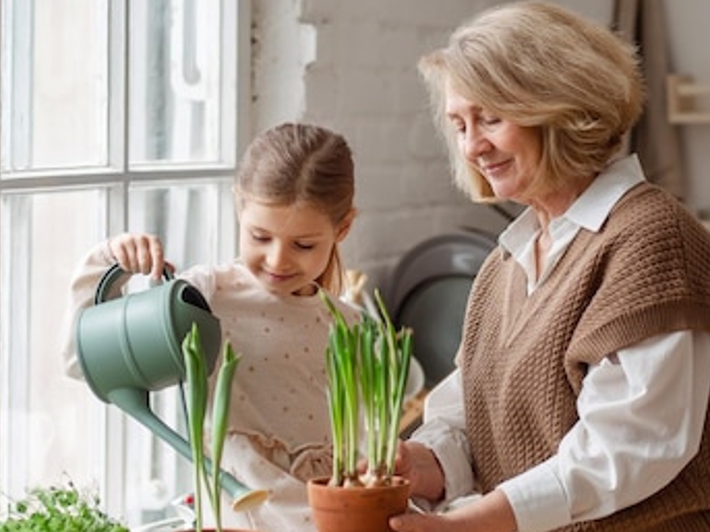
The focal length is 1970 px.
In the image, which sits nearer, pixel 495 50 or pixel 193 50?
pixel 495 50

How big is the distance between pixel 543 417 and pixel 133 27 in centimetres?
118

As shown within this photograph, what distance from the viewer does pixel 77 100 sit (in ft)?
10.4

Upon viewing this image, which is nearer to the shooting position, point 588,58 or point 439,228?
point 588,58

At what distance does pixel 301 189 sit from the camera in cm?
259

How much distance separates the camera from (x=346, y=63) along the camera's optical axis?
12.4ft

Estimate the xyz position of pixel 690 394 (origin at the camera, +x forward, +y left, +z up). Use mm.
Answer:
(2412, -407, -156)

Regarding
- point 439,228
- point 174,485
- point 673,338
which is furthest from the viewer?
point 439,228

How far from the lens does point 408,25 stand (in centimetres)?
401

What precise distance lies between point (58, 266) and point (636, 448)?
110cm

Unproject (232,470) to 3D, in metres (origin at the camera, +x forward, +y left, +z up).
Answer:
(2.60, 0.16, -0.27)

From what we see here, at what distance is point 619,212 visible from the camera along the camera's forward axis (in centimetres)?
250

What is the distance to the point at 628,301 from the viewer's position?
7.89ft

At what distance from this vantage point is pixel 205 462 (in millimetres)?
2430

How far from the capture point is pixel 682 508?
2.49 meters

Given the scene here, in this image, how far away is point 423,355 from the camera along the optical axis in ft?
12.6

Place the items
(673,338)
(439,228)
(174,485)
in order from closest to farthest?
(673,338) → (174,485) → (439,228)

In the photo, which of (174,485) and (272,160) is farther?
(174,485)

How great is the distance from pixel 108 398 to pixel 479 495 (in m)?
0.54

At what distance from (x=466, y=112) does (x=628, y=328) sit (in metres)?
0.36

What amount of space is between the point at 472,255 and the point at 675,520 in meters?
1.33

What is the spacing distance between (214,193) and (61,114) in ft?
1.76

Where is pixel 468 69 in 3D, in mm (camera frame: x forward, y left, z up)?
(2500, -144, 249)
